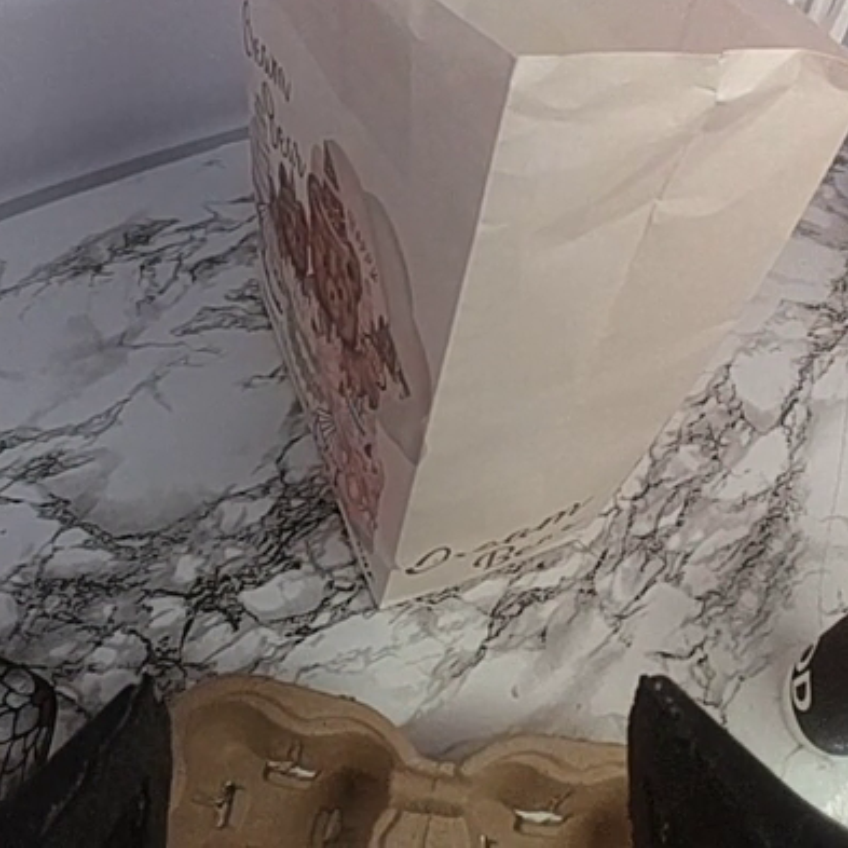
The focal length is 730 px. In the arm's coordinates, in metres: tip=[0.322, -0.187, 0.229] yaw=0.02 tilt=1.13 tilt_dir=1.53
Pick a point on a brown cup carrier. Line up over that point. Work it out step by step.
Brown cup carrier: pixel (294, 767)
Going straight down, the gripper lands at: (336, 811)
Offset right in the picture ≈ -0.018 m
Offset up in the picture ≈ 0.018 m
Picture right, in the arm's axes = (cos(yaw), sin(yaw)) = (cos(0.02), sin(0.02)) = (1.000, 0.020)
Picture up, in the arm's axes = (-sin(yaw), cos(yaw)) = (-0.020, 1.000)
Move = offset right * picture right + offset up * picture up = -0.018 * (1.000, 0.020) + 0.018 * (-0.020, 1.000) = (-0.018, 0.018) m
Goal = tip + move = (0.322, -0.187) + (-0.018, 0.018) = (0.304, -0.169) m
Length of the move = sqrt((-0.018)^2 + 0.018^2) = 0.025 m
Lined up already (within 0.02 m)? 0.025 >= 0.02, so no
